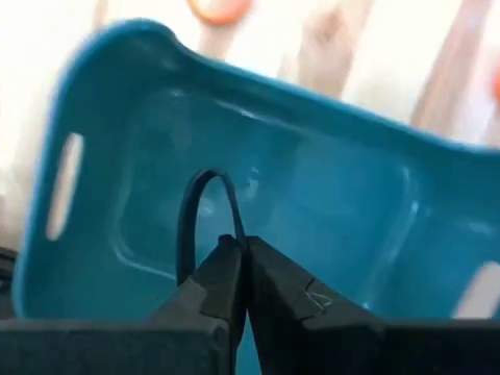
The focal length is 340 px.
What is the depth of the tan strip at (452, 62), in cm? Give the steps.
Actual span ≈ 2.0 cm
Edges: (438, 58), (470, 69)
Apparent span = sqrt((470 - 438)^2 + (69 - 58)^2) = 34 px
Depth = focal length * actual span / apparent span = 340 * 2.0 / 34 = 20.0 cm
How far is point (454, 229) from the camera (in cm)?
18.7
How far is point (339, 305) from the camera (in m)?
0.062
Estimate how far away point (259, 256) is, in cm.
8.8
